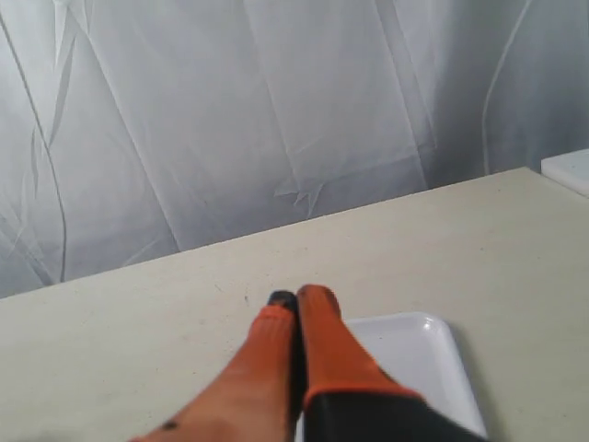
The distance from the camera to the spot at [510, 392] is 34 cm.
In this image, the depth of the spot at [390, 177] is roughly 80 cm.
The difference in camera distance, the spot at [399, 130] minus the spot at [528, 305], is 35 cm.
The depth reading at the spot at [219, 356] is 46 cm.
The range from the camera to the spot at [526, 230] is 53 cm.
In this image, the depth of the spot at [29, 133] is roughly 76 cm.
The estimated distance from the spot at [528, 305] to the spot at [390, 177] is 41 cm.
